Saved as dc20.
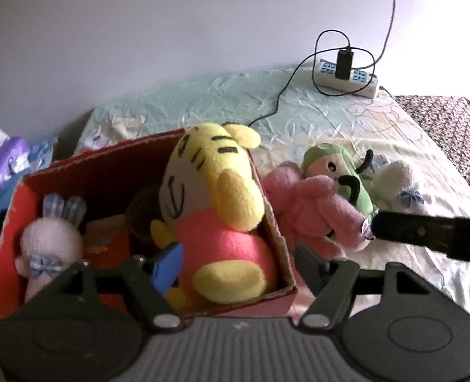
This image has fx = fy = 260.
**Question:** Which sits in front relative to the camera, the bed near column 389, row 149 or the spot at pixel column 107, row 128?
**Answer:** the bed near column 389, row 149

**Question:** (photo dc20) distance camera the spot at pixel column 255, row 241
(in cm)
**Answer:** 18.2 centimeters

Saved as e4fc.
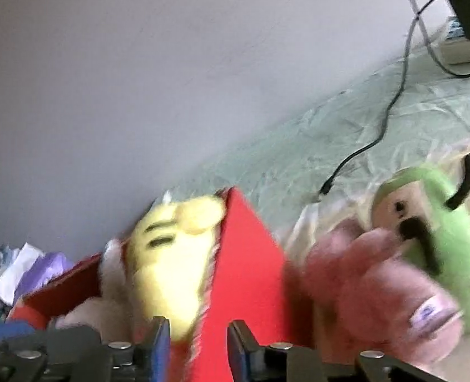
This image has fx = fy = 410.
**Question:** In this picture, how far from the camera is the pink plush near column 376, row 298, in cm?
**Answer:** 22.4 centimeters

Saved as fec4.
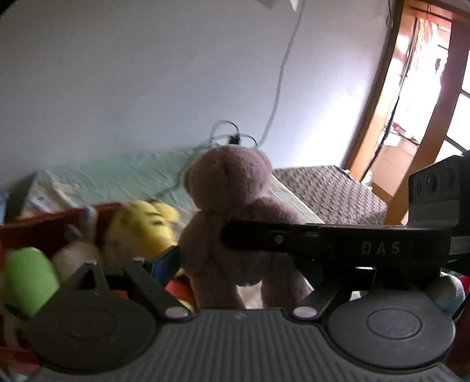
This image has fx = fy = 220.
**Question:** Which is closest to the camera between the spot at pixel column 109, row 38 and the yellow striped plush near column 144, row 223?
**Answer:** the yellow striped plush near column 144, row 223

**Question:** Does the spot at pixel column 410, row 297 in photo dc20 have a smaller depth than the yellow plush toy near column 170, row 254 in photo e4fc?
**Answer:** yes

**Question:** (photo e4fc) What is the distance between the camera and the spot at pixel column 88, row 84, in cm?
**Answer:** 70.0 centimeters

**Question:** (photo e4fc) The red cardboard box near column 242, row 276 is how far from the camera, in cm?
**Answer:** 25.7 centimeters

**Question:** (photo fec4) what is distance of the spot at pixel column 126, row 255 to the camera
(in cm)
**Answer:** 21.2 centimeters

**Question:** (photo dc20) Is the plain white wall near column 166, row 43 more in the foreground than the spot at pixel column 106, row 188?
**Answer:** no

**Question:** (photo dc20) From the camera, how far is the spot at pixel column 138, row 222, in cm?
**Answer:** 27.9 centimeters

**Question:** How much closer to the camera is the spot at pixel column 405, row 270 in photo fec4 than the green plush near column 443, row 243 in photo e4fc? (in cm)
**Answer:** 15.6 centimeters

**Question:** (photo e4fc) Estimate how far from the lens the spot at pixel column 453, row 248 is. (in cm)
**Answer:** 22.2 centimeters

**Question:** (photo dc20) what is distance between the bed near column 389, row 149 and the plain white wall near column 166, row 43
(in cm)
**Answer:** 54.1 centimeters

